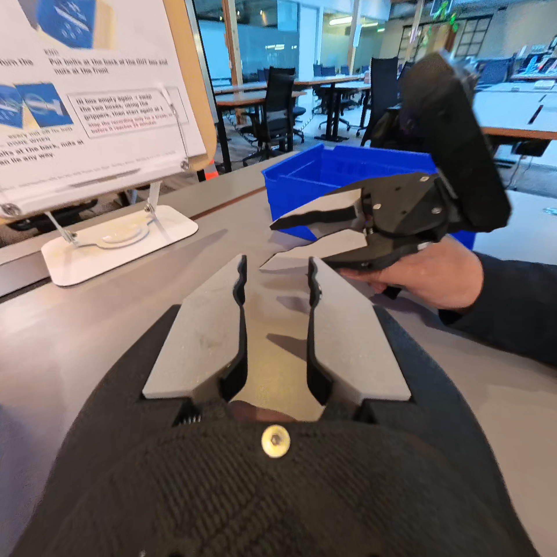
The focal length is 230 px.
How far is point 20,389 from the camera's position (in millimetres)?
220

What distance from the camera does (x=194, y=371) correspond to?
2.68 inches

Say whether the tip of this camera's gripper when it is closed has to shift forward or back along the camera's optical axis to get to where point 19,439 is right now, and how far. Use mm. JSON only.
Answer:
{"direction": "forward", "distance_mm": 37}

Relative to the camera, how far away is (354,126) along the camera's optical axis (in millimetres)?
4738

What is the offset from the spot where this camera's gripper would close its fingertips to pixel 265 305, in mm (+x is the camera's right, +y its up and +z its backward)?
(-16, -49, -137)

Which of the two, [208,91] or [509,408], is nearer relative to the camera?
[509,408]

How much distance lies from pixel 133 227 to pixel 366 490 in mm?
488

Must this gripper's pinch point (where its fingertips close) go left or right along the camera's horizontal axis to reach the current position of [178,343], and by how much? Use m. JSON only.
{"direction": "left", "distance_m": 0.033}

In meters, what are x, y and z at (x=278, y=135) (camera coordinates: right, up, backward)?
(-0.005, 1.804, -2.945)

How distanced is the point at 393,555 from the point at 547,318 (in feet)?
0.840

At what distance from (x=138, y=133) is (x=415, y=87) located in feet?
1.030

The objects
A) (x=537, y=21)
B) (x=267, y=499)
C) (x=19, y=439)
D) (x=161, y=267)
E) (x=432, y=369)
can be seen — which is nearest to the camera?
(x=267, y=499)

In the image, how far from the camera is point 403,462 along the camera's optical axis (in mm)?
47

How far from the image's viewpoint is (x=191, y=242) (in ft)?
1.325

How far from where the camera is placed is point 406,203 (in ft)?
0.594

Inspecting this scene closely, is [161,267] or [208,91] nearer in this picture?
[161,267]

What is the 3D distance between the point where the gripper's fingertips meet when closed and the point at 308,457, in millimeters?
117

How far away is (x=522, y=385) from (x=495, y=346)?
3.9 cm

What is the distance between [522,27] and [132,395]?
8453mm

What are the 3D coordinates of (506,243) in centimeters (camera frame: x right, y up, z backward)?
(36.3, 5.6, -37.3)

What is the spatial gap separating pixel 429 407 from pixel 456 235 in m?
0.294

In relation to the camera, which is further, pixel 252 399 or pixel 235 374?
pixel 252 399

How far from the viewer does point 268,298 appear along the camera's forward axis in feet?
0.979

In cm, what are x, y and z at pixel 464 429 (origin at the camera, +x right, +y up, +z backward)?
(4.4, -3.6, -5.5)

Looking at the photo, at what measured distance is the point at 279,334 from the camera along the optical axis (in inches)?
10.18

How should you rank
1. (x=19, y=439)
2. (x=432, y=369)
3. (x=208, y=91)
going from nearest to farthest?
1. (x=432, y=369)
2. (x=19, y=439)
3. (x=208, y=91)

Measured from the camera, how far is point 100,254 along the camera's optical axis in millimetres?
378
